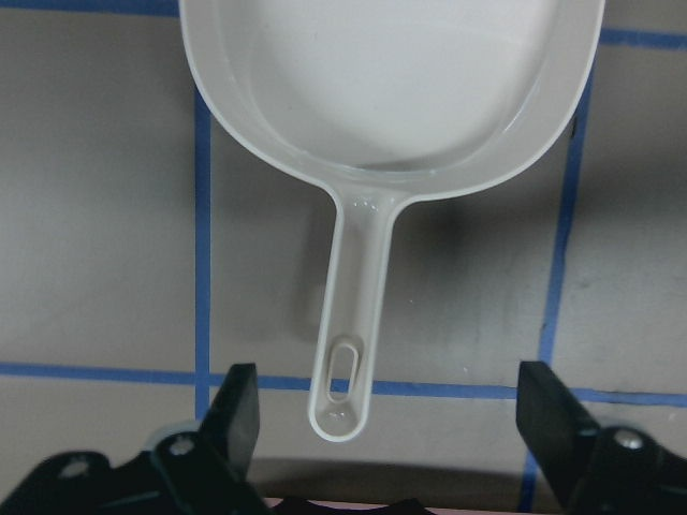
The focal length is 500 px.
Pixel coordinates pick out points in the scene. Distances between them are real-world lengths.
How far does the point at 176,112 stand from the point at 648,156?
306 mm

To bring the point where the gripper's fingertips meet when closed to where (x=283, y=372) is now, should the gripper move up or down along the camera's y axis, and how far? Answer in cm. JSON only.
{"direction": "down", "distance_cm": 4.2}

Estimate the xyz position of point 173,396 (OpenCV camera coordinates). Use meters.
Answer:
(-0.124, 0.098, 0.349)

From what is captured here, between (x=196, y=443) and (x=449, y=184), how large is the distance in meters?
0.219

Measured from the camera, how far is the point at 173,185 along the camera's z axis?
0.323 metres

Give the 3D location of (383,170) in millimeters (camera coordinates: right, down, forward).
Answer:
(20, -55, 320)

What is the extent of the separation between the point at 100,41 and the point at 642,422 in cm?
44.7

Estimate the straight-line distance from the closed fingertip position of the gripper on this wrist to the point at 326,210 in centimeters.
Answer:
18.6

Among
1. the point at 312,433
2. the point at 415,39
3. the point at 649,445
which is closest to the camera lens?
the point at 649,445

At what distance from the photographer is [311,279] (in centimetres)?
33.7

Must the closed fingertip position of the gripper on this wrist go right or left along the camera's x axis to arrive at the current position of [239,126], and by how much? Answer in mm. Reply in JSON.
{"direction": "left", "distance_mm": 73}

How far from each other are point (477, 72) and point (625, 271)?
0.169m

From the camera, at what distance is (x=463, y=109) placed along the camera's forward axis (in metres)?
0.316

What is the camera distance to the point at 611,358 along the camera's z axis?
13.93 inches

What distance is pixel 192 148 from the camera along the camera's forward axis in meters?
0.319

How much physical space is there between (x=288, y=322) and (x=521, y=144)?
188 millimetres

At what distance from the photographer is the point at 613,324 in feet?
1.146

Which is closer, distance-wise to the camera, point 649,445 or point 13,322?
point 649,445

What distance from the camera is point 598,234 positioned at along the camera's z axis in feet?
1.107

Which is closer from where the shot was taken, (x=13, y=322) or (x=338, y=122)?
(x=338, y=122)

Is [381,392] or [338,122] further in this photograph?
[381,392]

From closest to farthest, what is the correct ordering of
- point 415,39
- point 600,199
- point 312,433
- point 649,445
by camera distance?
point 649,445, point 415,39, point 600,199, point 312,433

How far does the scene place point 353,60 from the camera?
308 millimetres

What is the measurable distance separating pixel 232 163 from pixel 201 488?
10.37 inches

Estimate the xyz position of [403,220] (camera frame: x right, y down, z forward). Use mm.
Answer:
(33, -24, 332)

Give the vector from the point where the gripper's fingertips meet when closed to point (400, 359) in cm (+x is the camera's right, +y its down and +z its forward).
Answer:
(2.2, 3.4, 19.0)

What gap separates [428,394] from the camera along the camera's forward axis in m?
0.354
